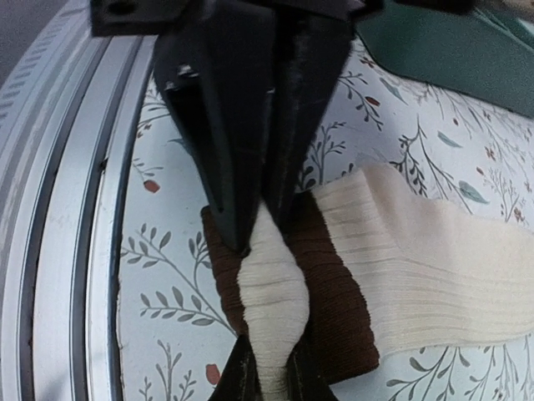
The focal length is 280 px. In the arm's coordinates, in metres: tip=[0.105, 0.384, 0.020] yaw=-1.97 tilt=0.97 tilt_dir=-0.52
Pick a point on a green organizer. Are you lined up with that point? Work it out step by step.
Green organizer: pixel (477, 54)
Going straight down, the gripper lands at: (267, 344)
Gap right in the image ≈ 0.173 m
Gap up in the image ≈ 0.187 m
Image right, in the arm's axes = (cos(yaw), sin(yaw)) = (cos(-1.97), sin(-1.97)) = (-0.389, -0.921)
Image up, in the arm's axes = (-sin(yaw), cos(yaw)) = (0.921, -0.389)
Move = gap right * image right + gap up * image up = 0.173 * (-0.389, -0.921) + 0.187 * (0.921, -0.389) = (0.105, -0.232) m
New position = tip + move = (0.105, 0.384) + (0.105, -0.232) = (0.210, 0.152) m
Distance to move = sqrt(0.105^2 + (-0.232)^2) = 0.255 m
Lined up (within 0.02 m)? 0.255 >= 0.02, so no
